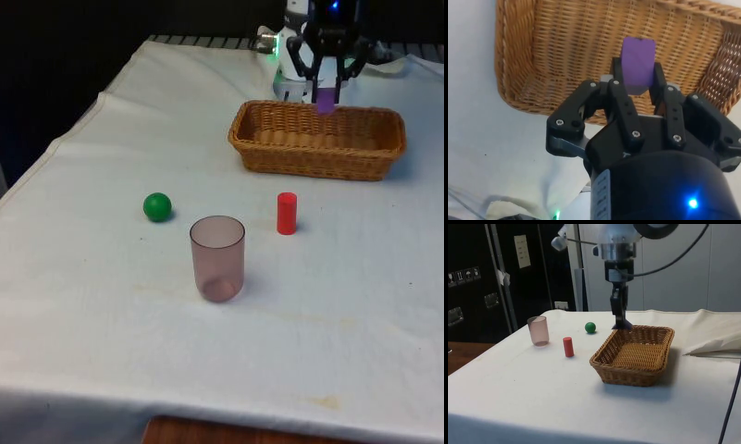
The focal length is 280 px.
Seen from the camera, the spot at (480, 163) lies at a depth of 53 centimetres.
The woven basket floor at (562, 51) has a depth from the camera of 37 centimetres.
The scene depth at the purple block at (637, 63) is 22 centimetres.
Measured from the camera, the spot at (527, 42) is 35 centimetres away.
In this photo, of the spot at (602, 18) and the spot at (550, 211), the one closer to the camera is the spot at (602, 18).
Measured point to point, the woven basket floor at (562, 51) and the purple block at (637, 63) are 17 centimetres apart.
The distance from the camera to the spot at (672, 42) is 36 centimetres.
